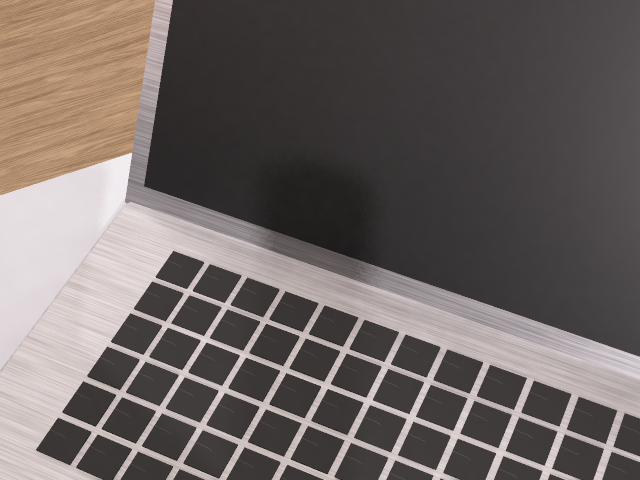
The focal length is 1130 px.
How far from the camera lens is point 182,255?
0.513m

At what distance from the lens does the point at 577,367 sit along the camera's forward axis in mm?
470

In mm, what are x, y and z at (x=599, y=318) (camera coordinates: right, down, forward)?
(115, 32, 464)

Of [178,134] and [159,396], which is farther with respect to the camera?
[178,134]

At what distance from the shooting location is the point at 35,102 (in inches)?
62.78

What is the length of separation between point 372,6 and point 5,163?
45.10 inches

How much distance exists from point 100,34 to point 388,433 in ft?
4.385

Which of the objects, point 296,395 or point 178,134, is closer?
point 296,395

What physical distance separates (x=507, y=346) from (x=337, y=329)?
72mm

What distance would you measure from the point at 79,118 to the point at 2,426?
115.6cm

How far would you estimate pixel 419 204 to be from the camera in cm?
48.1

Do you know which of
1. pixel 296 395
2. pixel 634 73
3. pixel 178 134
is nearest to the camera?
pixel 634 73

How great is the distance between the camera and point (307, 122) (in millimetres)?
490

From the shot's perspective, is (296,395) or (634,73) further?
(296,395)

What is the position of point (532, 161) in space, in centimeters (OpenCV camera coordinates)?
(8.6, -3.2, 45.8)

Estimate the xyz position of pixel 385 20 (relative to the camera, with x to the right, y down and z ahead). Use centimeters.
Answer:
(2.7, -9.0, 46.5)

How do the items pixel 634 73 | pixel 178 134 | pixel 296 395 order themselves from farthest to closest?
1. pixel 178 134
2. pixel 296 395
3. pixel 634 73

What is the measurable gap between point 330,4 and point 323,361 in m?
0.149

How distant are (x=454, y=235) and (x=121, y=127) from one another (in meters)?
1.139

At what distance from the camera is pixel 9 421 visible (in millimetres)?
462

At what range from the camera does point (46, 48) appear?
5.468 ft

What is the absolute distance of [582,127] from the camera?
447 millimetres

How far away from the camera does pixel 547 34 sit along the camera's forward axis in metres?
0.442
